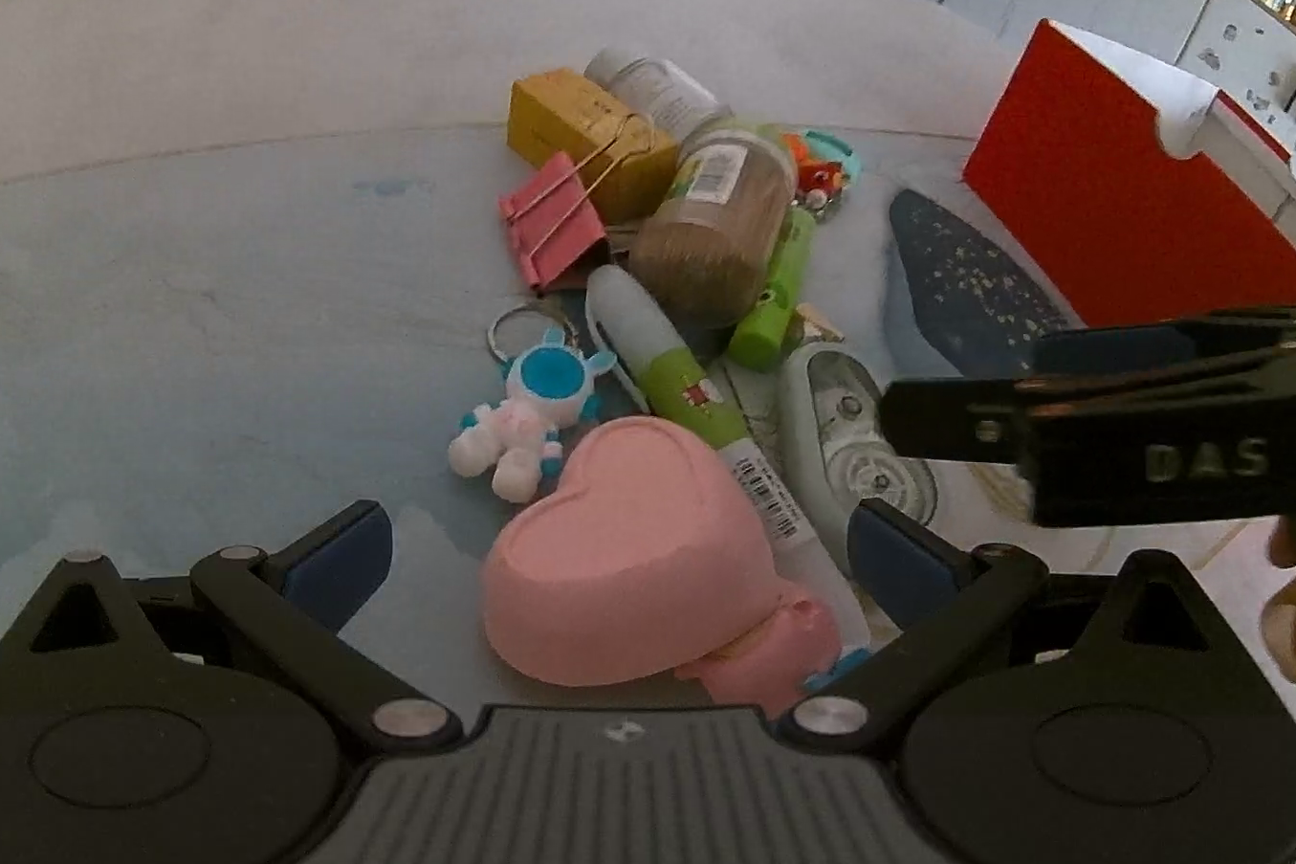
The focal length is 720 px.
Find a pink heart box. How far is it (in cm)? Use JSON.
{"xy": [630, 550], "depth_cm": 12.6}
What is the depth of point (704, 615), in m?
0.126
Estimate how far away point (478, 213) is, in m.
0.253
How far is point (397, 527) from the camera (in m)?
0.167
